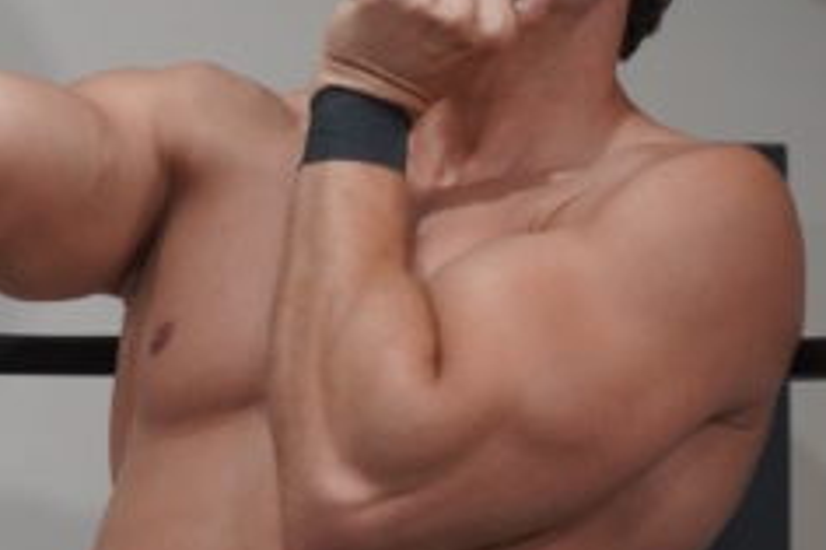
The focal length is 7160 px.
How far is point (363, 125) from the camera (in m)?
4.06
